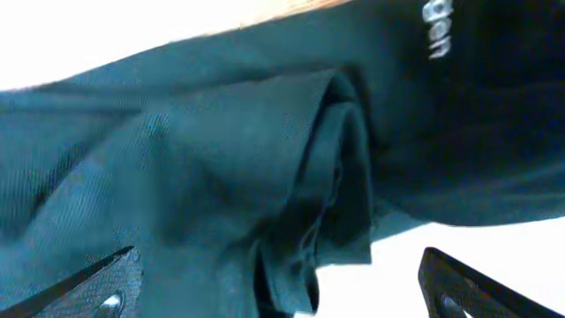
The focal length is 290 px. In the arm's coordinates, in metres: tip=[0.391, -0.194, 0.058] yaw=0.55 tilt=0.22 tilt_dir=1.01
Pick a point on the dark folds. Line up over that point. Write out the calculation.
Dark folds: pixel (264, 168)
Spot straight below the gripper: (265, 206)
Offset right in the picture ~ -0.001 m
Offset up in the picture ~ 0.019 m
Picture right, in the arm's axes = (cos(yaw), sin(yaw)) = (cos(0.55), sin(0.55)) = (0.853, 0.523)
Picture up, in the arm's axes = (-sin(yaw), cos(yaw)) = (-0.523, 0.853)
Move = offset right * picture right + offset up * picture up = -0.001 * (0.853, 0.523) + 0.019 * (-0.523, 0.853) = (-0.011, 0.016) m
Target = tip + move = (0.391, -0.194) + (-0.011, 0.016) = (0.380, -0.178) m
Length of the move = sqrt((-0.011)**2 + 0.016**2) = 0.019 m
Lined up already (within 0.02 m)? 0.019 < 0.02, so yes
